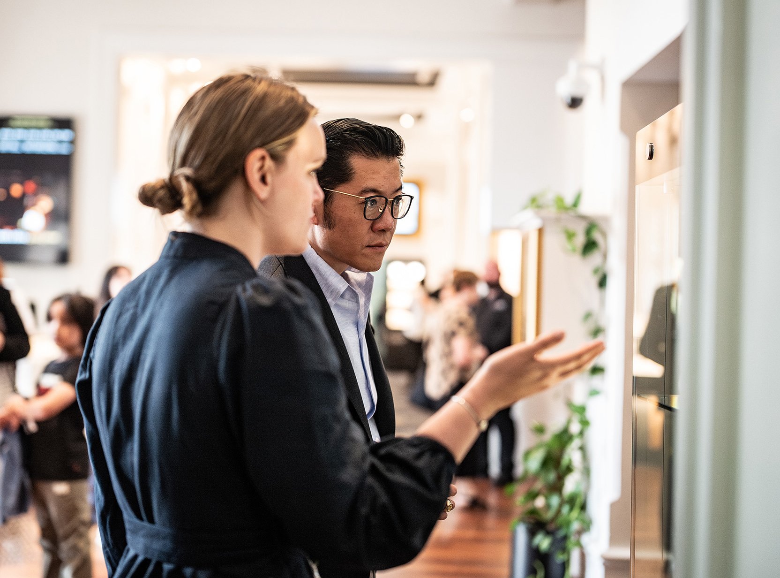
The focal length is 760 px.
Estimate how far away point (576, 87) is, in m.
3.85
